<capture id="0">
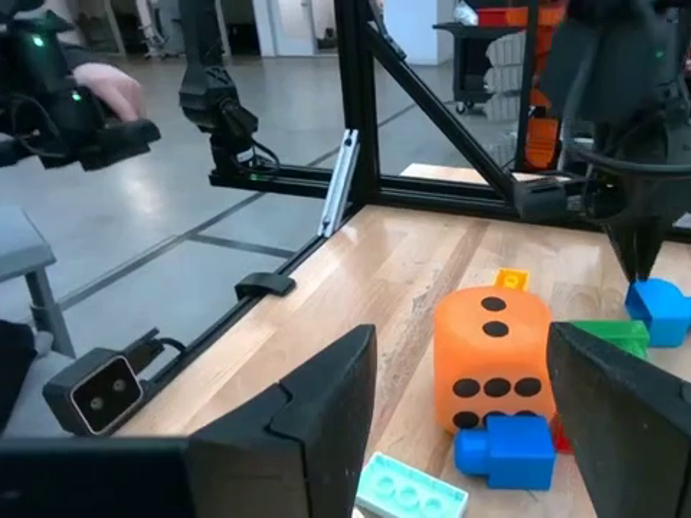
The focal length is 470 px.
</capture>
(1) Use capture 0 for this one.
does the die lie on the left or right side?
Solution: right
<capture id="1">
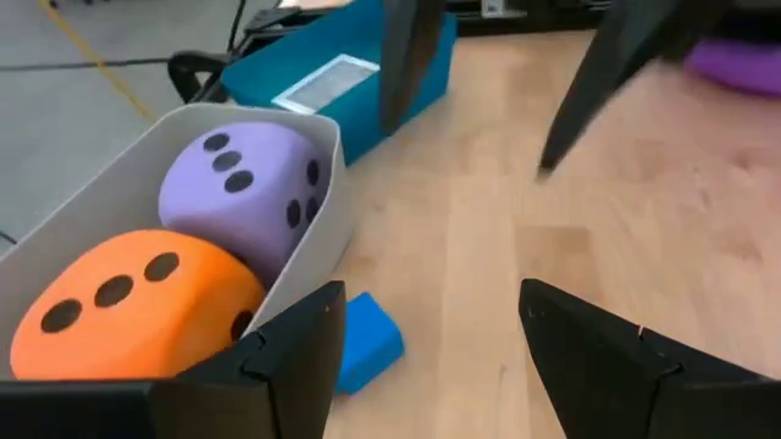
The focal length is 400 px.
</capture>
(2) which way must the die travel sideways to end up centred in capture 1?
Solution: right
